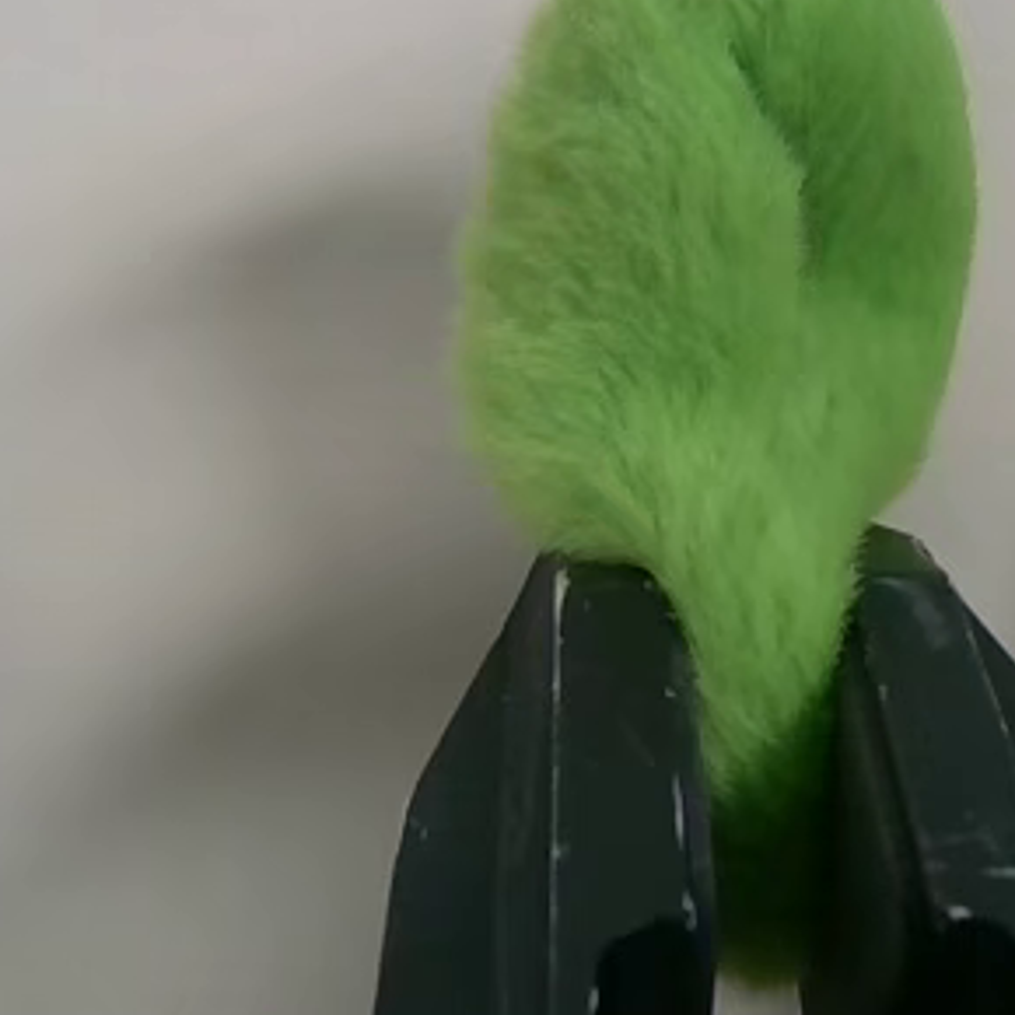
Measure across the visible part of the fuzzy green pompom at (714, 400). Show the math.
True size ≈ 3.0 cm
Edge pixels: (461, 340), (921, 449)
Size in the image = sqrt((921 - 461)^2 + (449 - 340)^2) = 473 px
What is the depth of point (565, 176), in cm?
8.1
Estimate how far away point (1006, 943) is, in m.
0.06
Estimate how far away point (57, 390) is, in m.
0.13
